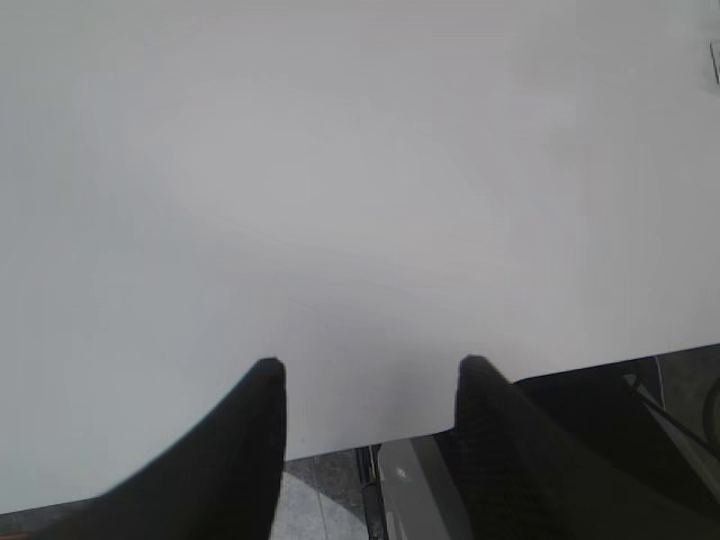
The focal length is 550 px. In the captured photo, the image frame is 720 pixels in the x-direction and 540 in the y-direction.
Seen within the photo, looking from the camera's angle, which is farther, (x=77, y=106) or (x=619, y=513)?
(x=77, y=106)

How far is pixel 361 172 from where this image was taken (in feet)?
1.17

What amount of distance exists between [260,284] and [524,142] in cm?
19.4

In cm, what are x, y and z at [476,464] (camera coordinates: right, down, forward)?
(2.1, 3.9, 10.2)

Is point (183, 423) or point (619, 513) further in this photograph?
point (183, 423)

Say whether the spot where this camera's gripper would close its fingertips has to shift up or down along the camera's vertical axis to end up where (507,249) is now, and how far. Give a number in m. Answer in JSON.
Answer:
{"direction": "up", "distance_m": 0.034}

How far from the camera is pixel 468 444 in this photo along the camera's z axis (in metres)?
0.11

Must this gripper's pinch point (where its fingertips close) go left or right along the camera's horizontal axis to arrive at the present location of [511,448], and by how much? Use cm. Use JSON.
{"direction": "right", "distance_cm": 2.0}

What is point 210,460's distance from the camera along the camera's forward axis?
0.08 metres

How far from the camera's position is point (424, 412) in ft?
1.19

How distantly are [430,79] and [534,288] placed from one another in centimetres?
15.2

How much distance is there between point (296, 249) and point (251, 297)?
0.139ft

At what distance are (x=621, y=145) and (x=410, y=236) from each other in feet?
0.49

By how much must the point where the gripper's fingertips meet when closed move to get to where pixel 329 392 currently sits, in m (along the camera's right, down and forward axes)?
(-0.022, 0.059, 0.239)

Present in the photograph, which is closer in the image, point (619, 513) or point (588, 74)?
point (619, 513)

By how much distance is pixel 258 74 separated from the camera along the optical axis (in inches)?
13.87

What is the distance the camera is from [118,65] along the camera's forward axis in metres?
0.35

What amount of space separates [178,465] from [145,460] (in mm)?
312

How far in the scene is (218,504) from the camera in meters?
0.07

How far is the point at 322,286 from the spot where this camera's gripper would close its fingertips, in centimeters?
23.9

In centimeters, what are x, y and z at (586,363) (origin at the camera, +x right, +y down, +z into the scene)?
(14.9, 7.4, 36.7)

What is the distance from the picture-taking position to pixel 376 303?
0.36 m

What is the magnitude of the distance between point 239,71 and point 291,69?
33mm

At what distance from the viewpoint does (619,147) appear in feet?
1.19

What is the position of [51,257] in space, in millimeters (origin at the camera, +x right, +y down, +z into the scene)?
(-193, 3, 349)
